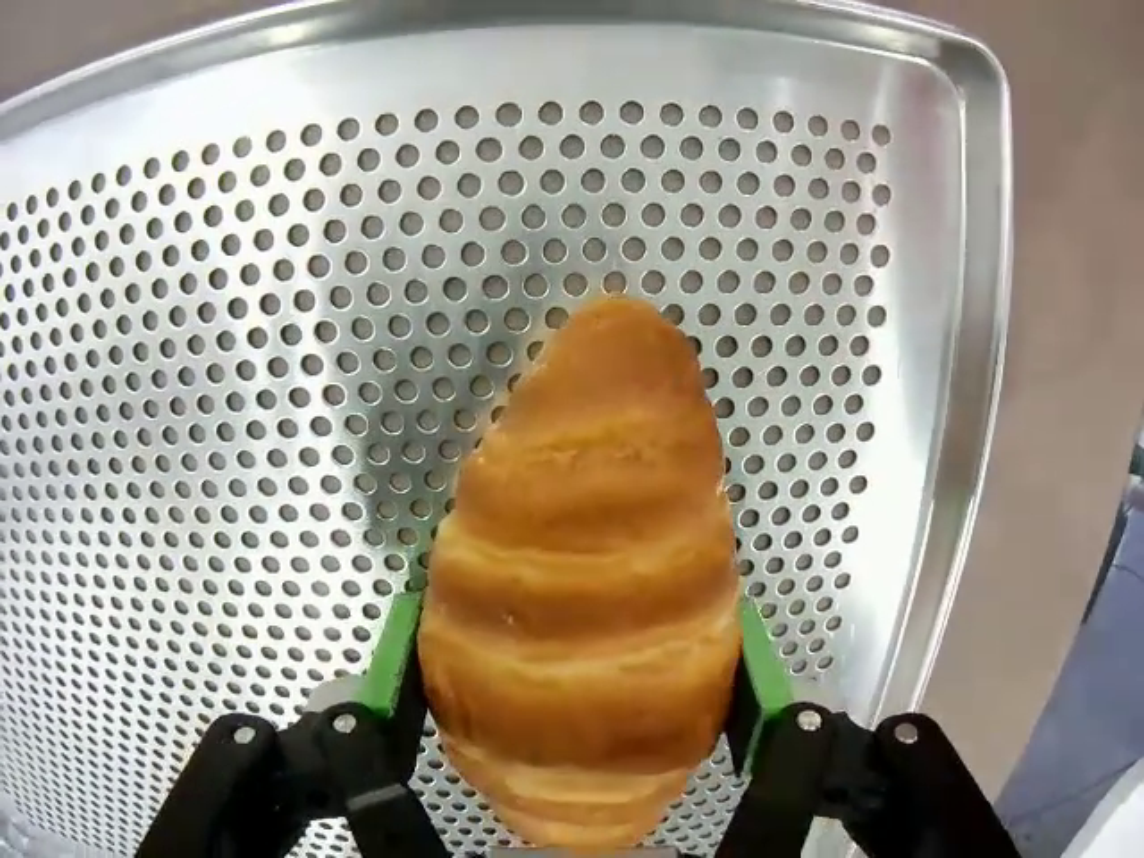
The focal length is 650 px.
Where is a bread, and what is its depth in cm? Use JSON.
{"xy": [578, 644], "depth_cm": 10.3}
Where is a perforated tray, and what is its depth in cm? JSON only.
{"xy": [299, 231], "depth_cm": 12.4}
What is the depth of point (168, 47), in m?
0.099
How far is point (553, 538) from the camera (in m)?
0.105
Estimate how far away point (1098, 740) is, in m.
1.533
